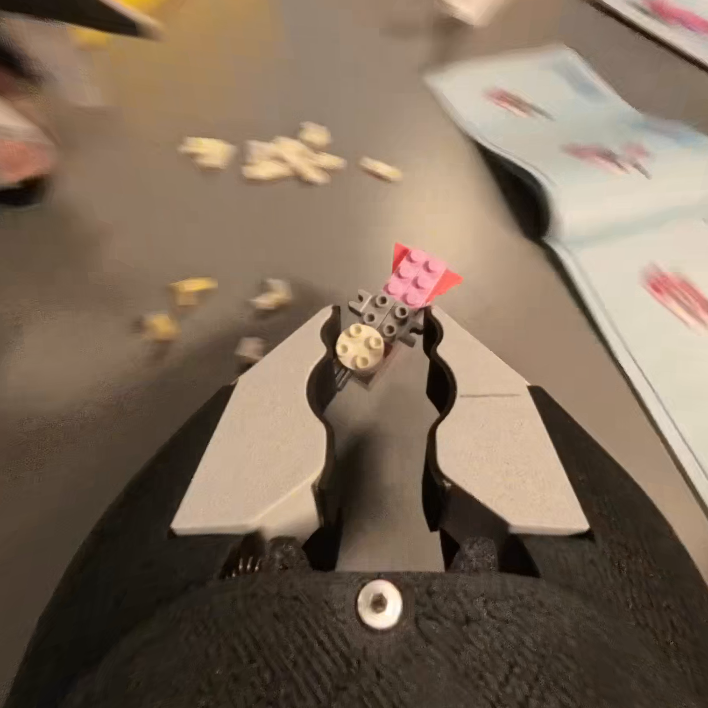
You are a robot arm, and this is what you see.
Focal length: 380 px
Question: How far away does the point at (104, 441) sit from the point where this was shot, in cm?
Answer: I'd say 18.2 centimetres.

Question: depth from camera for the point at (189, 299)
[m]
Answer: Around 0.212 metres.

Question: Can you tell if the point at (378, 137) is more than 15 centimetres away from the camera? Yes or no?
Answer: yes

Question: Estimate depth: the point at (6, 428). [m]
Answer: It's 0.188 metres away.

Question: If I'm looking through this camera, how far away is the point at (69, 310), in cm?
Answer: 21.4 centimetres from the camera.

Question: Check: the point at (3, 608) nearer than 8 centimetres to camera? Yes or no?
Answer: no

